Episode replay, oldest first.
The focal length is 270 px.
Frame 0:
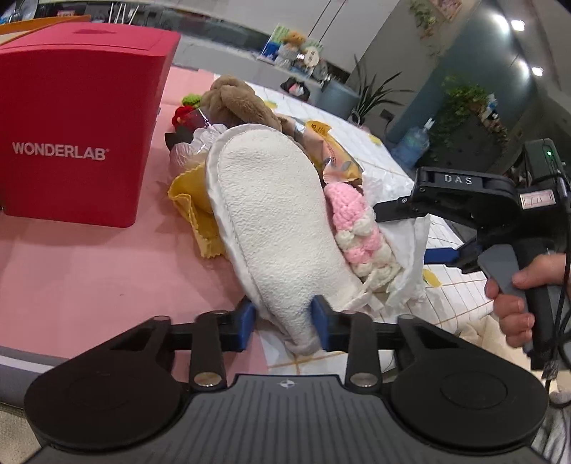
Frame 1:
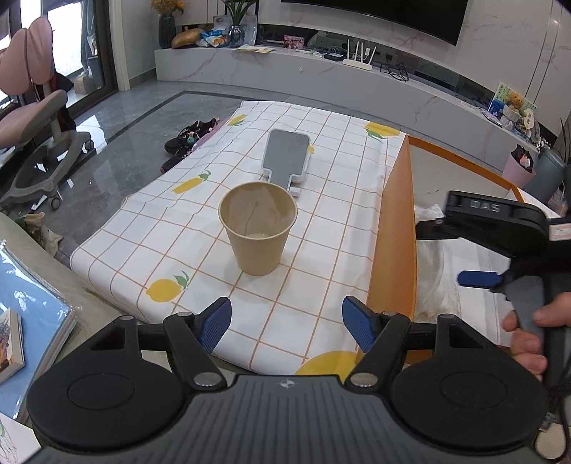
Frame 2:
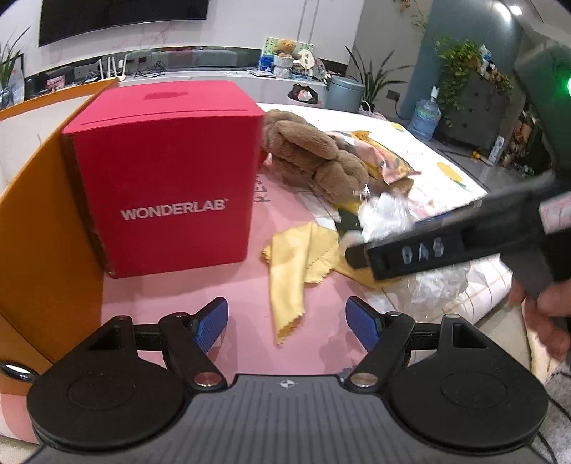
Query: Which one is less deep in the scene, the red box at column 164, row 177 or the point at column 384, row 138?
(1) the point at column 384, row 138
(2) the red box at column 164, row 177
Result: (2)
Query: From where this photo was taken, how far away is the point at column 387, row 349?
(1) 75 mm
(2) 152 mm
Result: (1)
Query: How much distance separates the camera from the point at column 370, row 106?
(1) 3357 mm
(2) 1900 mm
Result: (2)
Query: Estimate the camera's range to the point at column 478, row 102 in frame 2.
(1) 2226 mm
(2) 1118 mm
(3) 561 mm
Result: (1)
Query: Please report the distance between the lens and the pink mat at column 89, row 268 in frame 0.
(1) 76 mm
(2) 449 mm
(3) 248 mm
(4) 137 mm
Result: (4)
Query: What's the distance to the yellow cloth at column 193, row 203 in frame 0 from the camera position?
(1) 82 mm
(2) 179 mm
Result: (2)
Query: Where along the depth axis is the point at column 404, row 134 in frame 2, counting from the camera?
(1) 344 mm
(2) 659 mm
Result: (2)
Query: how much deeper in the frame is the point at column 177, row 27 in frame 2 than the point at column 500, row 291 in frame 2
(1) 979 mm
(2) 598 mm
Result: (1)
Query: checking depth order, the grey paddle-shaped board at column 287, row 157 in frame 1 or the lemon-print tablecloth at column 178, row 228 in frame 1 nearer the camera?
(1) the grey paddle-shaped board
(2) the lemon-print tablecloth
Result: (2)
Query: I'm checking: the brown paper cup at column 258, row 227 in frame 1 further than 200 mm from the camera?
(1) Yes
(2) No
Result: (1)
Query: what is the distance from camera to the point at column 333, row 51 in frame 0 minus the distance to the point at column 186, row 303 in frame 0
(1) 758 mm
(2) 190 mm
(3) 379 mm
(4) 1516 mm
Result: (4)
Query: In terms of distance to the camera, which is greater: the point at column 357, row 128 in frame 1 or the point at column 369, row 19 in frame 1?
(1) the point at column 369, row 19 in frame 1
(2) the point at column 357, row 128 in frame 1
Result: (1)
